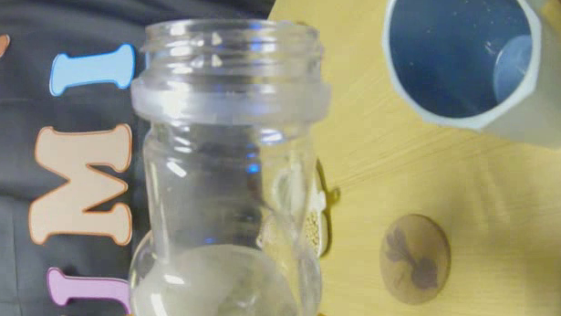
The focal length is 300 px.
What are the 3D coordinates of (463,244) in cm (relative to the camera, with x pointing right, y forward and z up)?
(14.0, 18.3, -6.6)

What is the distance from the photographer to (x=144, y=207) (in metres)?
0.657

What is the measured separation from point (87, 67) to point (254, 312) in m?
0.895

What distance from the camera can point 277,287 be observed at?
0.254ft

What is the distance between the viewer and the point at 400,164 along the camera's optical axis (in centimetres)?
26.4

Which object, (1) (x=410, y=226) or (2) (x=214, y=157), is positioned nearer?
(2) (x=214, y=157)

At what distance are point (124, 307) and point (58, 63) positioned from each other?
82.7 cm

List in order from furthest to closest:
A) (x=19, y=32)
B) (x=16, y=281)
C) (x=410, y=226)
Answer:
1. (x=19, y=32)
2. (x=16, y=281)
3. (x=410, y=226)

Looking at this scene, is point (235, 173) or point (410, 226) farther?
point (410, 226)

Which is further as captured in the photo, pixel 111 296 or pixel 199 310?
pixel 111 296

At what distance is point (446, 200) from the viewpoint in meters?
0.207

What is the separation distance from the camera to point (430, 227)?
218mm

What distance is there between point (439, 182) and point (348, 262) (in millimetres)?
170

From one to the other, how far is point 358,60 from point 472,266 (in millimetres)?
268

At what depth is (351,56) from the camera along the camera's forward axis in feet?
1.116

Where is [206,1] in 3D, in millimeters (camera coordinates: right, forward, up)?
(-200, 798, 572)

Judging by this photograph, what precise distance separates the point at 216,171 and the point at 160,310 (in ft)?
0.170

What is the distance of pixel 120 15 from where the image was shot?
28.82 inches

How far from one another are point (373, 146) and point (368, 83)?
3.13 inches

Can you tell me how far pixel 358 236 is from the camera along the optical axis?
0.315 metres

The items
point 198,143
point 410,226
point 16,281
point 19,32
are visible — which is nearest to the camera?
point 198,143

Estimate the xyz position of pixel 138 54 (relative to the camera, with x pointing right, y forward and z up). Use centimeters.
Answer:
(-38.4, 73.4, 35.2)

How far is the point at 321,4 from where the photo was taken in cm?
40.3
